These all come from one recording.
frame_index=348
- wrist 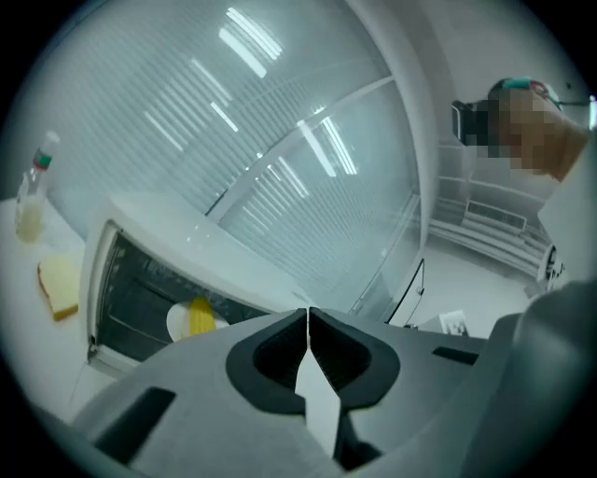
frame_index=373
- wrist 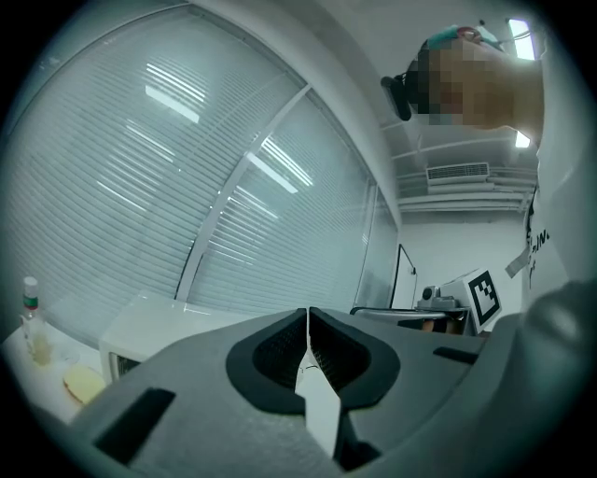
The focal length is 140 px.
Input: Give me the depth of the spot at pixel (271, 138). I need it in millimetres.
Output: 528
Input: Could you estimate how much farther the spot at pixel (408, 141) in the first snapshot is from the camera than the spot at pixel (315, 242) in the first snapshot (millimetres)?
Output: 223
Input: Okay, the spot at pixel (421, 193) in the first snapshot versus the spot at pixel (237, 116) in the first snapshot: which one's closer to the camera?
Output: spot at pixel (237, 116) in the first snapshot
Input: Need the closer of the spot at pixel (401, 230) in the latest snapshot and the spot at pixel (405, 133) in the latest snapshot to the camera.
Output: spot at pixel (405, 133) in the latest snapshot
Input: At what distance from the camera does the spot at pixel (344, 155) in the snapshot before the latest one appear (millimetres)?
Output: 522
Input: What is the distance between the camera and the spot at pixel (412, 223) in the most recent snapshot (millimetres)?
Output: 1908
